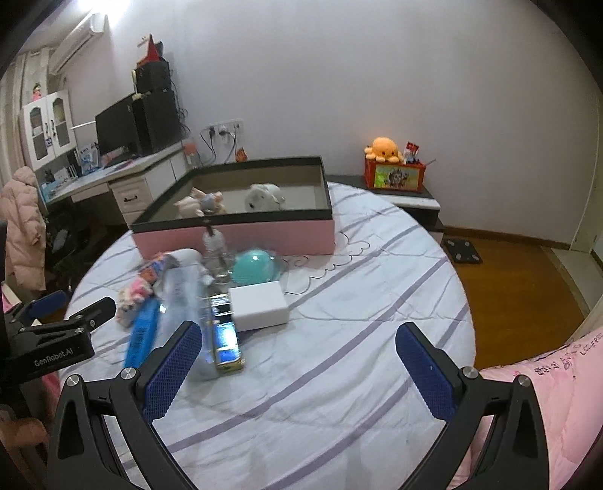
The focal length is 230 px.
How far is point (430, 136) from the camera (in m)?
1.097
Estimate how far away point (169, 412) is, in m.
0.134
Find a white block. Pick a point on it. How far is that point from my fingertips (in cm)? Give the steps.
Where the fingertips would meet: at (298, 322), depth ≈ 12.9 cm
White block: at (258, 305), depth ≈ 19.7 cm
Forward = object depth − fingertip depth = 19.7 − 12.9 = 6.8 cm
Right of the fingertips ≈ -3.4 cm
Down from the fingertips ≈ 0.4 cm
Straight-line distance = √(forward² + right² + down²) = √(6.8² + (-3.4)² + 0.4²) = 7.6 cm
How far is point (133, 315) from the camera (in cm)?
20.1
